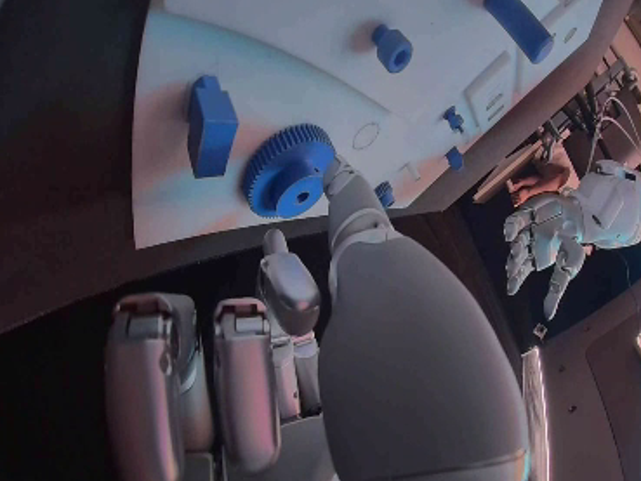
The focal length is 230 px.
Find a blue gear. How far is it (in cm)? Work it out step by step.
Location: (290, 169)
Opposite edges: (255, 214), (322, 130)
Apparent size = √((322 − 255)² + (214 − 130)²) = 107 px
Physical size ≈ 5.8 cm
Depth = focal length × physical size / apparent size = 230 × 5.8 / 107 = 12.5 cm
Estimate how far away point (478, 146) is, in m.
0.333
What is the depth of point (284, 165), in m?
0.123
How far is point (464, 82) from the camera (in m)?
0.159
